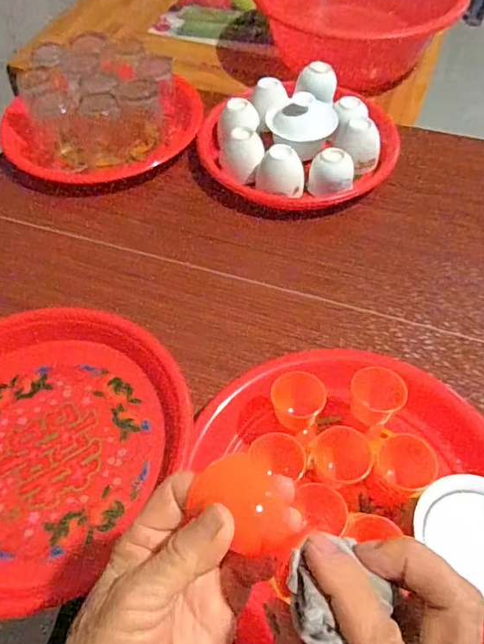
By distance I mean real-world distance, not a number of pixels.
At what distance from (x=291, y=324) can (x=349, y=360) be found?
8.8 cm

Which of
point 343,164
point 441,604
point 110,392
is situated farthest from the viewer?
point 343,164

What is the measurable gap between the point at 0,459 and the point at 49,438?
0.139 feet

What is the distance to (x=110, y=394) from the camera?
0.451 meters

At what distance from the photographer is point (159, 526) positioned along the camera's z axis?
23.8 cm

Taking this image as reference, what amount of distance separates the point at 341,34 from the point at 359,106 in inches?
10.26

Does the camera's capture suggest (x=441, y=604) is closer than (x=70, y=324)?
Yes

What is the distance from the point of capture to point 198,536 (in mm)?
214

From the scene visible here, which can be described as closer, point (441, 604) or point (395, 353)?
point (441, 604)

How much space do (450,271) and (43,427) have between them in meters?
0.428

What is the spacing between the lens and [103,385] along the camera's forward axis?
17.92 inches

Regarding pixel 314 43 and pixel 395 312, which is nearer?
pixel 395 312

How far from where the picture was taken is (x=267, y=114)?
0.613 meters

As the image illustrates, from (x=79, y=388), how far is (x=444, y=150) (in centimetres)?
54.3

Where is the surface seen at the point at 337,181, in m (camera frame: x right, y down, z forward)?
(0.107, -0.158, 0.580)

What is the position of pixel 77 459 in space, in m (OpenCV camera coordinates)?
(-0.140, 0.117, 0.417)

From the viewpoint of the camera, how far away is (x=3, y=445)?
1.392 feet

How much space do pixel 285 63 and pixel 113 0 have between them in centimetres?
40.4

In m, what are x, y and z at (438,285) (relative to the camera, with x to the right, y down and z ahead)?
(0.200, -0.037, 0.521)

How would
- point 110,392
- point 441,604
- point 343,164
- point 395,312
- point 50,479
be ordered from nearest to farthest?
1. point 441,604
2. point 50,479
3. point 110,392
4. point 395,312
5. point 343,164

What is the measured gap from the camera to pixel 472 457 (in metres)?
0.404

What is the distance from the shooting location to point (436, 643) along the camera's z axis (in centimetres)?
19.3

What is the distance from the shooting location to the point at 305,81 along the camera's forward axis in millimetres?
638
